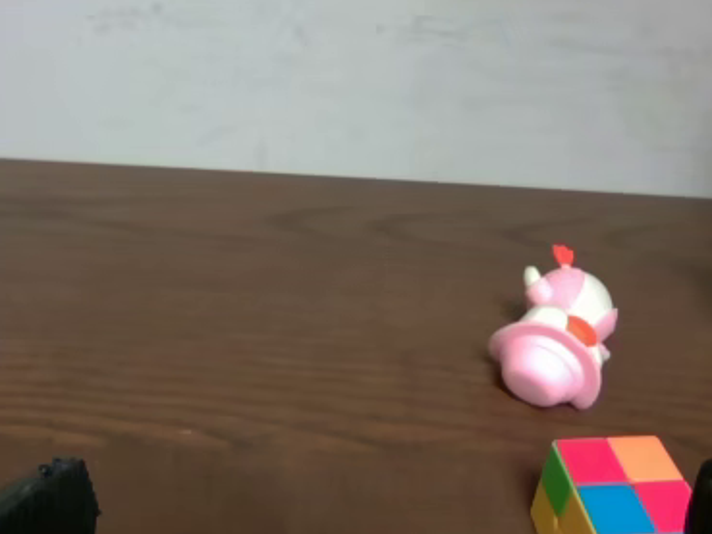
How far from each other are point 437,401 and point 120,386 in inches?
6.97

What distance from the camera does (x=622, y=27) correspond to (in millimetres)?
544

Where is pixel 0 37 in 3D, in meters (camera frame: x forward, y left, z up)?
(0.549, 0.305, 0.198)

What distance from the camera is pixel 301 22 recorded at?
1.782 feet

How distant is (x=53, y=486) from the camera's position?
88 mm

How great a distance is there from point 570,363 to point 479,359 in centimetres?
6.8

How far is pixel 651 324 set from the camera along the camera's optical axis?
43.5cm

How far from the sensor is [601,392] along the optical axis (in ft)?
1.213

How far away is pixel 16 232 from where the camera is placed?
1.598 ft

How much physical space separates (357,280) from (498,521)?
214mm

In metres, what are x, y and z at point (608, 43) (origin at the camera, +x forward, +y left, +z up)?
(0.551, -0.226, 0.200)

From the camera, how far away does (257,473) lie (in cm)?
30.5

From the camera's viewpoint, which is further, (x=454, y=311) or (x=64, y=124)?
(x=64, y=124)

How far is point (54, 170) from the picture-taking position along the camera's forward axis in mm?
586

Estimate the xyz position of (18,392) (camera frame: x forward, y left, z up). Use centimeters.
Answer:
(34.3, 18.2, -6.8)

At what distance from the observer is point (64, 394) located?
0.344 metres

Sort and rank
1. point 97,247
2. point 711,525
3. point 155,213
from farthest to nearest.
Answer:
point 155,213, point 97,247, point 711,525

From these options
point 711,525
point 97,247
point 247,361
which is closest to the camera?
point 711,525

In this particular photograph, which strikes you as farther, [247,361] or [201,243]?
[201,243]

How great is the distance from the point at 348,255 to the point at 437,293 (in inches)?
3.15

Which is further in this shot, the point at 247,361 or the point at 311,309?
the point at 311,309

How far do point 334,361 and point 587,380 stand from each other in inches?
5.74

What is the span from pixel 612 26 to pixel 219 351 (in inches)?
17.22
